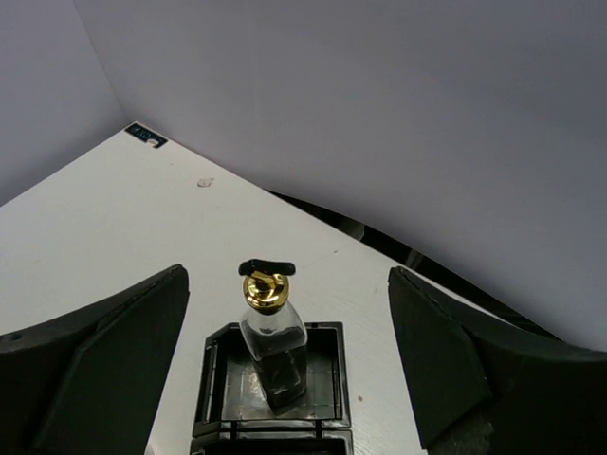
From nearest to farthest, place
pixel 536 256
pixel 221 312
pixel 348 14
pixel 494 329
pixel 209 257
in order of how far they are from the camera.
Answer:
1. pixel 494 329
2. pixel 348 14
3. pixel 536 256
4. pixel 221 312
5. pixel 209 257

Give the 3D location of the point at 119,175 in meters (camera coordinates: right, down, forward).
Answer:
(-0.364, -0.113, 0.728)

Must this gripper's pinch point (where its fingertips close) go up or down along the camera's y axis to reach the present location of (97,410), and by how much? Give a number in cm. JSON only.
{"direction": "down", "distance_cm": 2.5}

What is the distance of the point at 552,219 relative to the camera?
1.424 feet

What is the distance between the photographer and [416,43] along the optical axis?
40.0 centimetres

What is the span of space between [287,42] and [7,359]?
0.517 m

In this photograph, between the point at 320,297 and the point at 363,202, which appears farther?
the point at 363,202

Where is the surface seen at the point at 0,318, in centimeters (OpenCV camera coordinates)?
(-45.0, 12.6, 54.5)

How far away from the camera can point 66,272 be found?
1.946ft

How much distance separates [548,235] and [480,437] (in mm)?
461

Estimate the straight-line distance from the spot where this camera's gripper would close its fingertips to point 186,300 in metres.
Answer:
0.043

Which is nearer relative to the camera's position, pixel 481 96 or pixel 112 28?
pixel 481 96

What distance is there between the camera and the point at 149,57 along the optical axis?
2.187ft

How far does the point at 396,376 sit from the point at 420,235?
0.223 meters

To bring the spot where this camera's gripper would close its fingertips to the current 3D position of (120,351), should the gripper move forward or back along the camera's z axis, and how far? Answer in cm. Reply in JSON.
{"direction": "back", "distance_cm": 5.4}

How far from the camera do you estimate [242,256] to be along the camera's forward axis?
24.12 inches

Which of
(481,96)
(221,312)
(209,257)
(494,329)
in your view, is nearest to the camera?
(494,329)

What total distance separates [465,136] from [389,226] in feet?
0.729

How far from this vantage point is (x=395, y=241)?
0.652m

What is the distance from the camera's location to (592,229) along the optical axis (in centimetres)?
41.2

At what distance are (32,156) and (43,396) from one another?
0.831 meters

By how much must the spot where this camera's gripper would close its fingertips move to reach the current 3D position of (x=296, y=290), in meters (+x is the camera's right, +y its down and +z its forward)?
(-0.005, 0.072, 0.425)

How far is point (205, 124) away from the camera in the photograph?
71.0cm

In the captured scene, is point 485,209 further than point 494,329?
Yes

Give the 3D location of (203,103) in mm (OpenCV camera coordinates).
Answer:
(-183, -236, 674)

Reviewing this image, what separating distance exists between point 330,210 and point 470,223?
0.256m

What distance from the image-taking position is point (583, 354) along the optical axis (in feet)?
0.207
